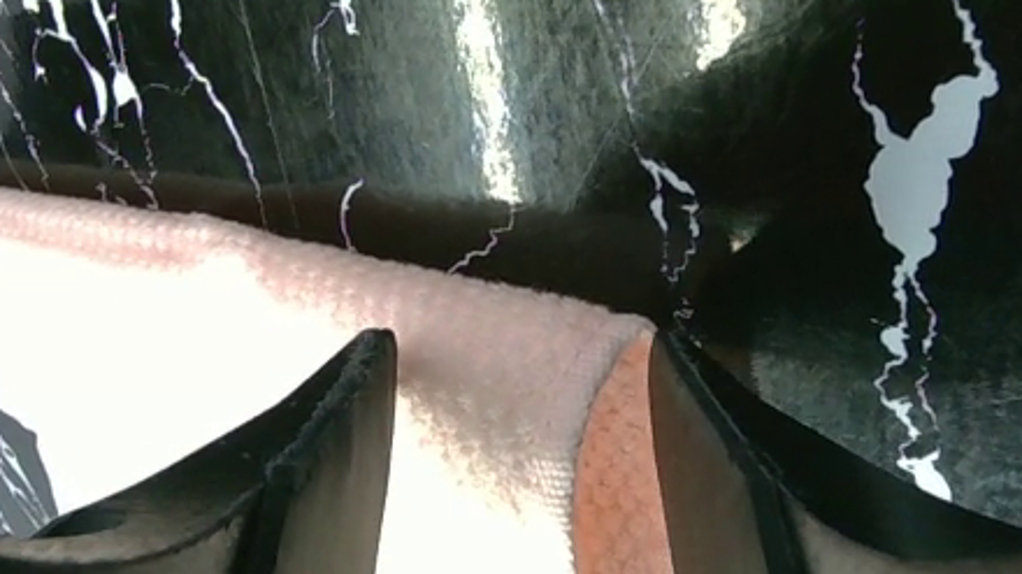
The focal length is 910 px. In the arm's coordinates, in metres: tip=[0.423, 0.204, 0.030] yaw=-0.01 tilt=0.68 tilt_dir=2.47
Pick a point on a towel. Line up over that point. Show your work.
Towel: at (133, 335)
Where the gripper would land: (521, 349)
Error right in the image: about -0.106 m
Error up in the image: about -0.032 m
Image right, in the arm's axes = (cos(yaw), sin(yaw)) = (cos(-0.01), sin(-0.01)) = (1.000, -0.010)
Image up, in the arm's axes = (-sin(yaw), cos(yaw)) = (0.010, 1.000)
Move = error right * image right + error up * image up = -0.106 * (1.000, -0.010) + (-0.032) * (0.010, 1.000) = (-0.106, -0.031) m
Goal = tip + move = (0.423, 0.204) + (-0.106, -0.031) = (0.317, 0.173) m
Distance to move = sqrt((-0.106)^2 + (-0.031)^2) = 0.110 m
Lined up before moving (within 0.02 m)? 0.110 >= 0.02, so no
